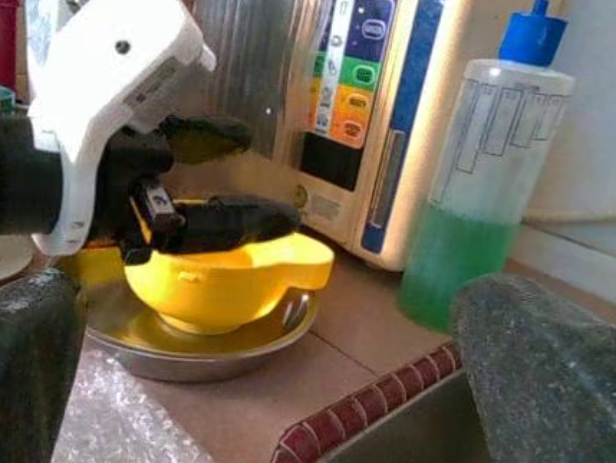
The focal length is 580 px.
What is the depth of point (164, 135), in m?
0.252
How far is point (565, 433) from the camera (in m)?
0.070
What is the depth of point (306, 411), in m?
0.299
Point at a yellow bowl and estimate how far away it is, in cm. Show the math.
Position in the image: (223, 276)
Endpoints: (138, 298), (330, 274)
Span in the image = √((330 − 138)² + (298 − 274)²) = 193 px
True span ≈ 11.1 cm
Depth = focal length × true span / span in the image = 580 × 11.1 / 193 = 33.4 cm
